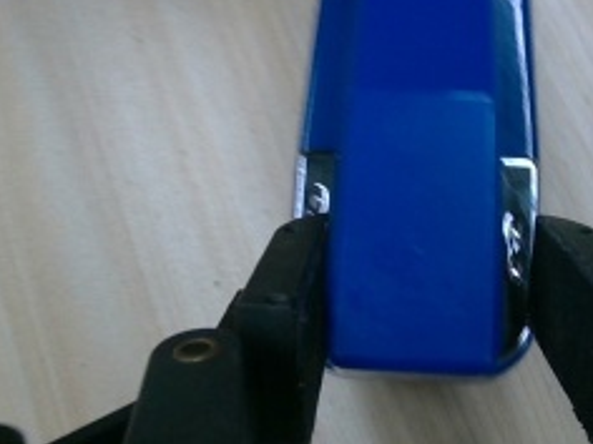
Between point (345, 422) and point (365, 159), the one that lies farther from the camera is point (345, 422).
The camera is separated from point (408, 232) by 0.081 meters.
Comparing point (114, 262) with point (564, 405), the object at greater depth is point (114, 262).
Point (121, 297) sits 0.144 meters from the camera.
